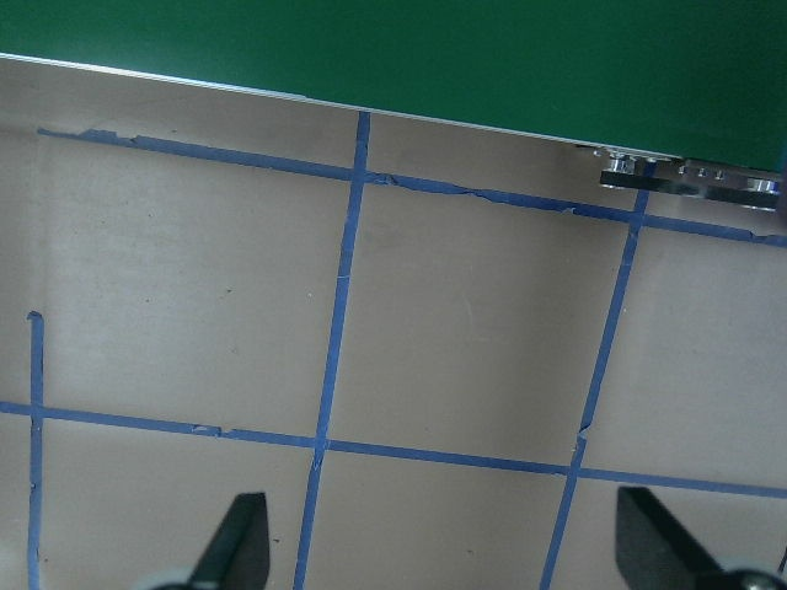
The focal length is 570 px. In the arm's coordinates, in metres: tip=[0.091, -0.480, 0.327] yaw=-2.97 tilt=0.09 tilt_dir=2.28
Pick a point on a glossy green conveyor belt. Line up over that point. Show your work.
Glossy green conveyor belt: at (668, 76)
Going straight down, the gripper lands at: (392, 297)
Gap right in the picture ≈ 0.187 m
Gap up in the picture ≈ 0.162 m
Picture right, in the arm's axes = (cos(yaw), sin(yaw)) = (cos(-2.97), sin(-2.97)) = (-0.985, -0.171)
Picture up, in the arm's axes = (-sin(yaw), cos(yaw)) = (0.171, -0.985)
Move = gap right * picture right + gap up * picture up = 0.187 * (-0.985, -0.171) + 0.162 * (0.171, -0.985) = (-0.156, -0.192) m
Target = tip + move = (0.091, -0.480) + (-0.156, -0.192) = (-0.065, -0.672) m
Distance to move = sqrt((-0.156)^2 + (-0.192)^2) = 0.247 m
Lined up before moving (within 0.02 m)? 0.247 >= 0.02, so no
